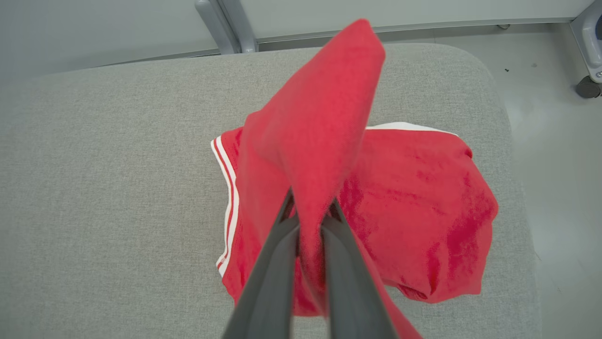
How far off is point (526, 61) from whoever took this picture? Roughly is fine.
25 inches

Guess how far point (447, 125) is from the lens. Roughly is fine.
11 inches

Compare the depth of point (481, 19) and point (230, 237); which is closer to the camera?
point (230, 237)

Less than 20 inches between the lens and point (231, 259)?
yes

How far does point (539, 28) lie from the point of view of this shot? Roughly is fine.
26 inches

